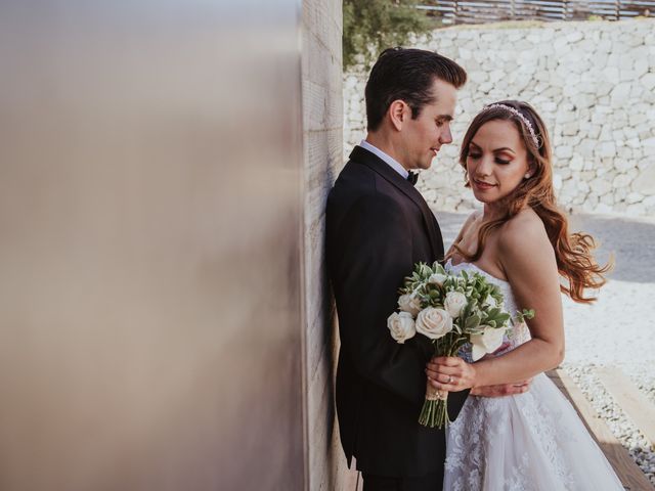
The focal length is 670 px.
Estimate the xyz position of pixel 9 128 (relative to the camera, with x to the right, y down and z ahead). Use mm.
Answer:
(-128, -47, 270)

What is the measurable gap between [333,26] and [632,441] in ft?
11.2

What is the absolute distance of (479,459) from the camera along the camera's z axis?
2.32 m

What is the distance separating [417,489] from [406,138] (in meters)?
1.14

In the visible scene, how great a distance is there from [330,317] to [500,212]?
74cm

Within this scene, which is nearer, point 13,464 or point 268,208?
point 13,464

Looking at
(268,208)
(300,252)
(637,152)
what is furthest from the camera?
(637,152)

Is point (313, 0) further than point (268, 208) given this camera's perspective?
Yes

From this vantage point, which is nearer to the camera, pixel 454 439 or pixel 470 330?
pixel 470 330

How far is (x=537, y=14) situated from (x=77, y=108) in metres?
22.5

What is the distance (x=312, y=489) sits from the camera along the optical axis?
5.05 feet

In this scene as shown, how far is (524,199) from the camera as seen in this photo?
2348mm

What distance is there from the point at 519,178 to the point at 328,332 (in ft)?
2.93

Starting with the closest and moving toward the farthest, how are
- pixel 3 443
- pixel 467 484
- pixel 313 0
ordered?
pixel 3 443 < pixel 313 0 < pixel 467 484

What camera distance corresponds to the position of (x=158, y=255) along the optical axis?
1.37 feet

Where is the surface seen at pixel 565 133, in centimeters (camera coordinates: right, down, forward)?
(568, -268, 1603)

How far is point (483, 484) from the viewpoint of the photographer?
7.42 ft

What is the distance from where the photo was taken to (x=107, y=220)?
34 centimetres

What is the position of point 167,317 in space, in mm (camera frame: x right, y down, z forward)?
(-104, 47, 435)

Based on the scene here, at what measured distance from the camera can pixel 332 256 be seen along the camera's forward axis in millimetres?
1917

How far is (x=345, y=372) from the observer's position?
2.22 metres

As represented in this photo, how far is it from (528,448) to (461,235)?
0.90 m

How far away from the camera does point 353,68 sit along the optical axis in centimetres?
1541
